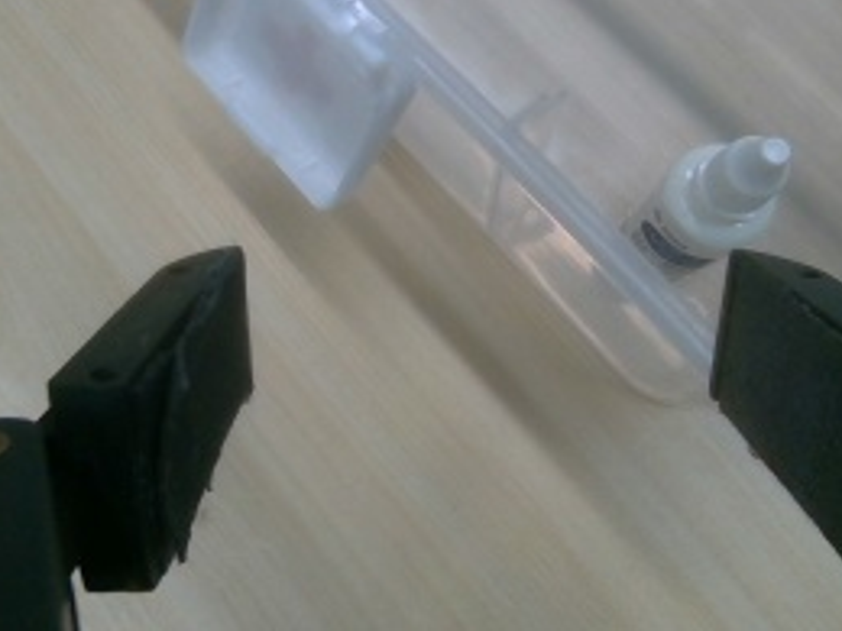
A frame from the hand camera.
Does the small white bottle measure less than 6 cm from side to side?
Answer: Yes.
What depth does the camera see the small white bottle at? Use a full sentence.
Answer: In this image, the depth of the small white bottle is roughly 17.7 cm.
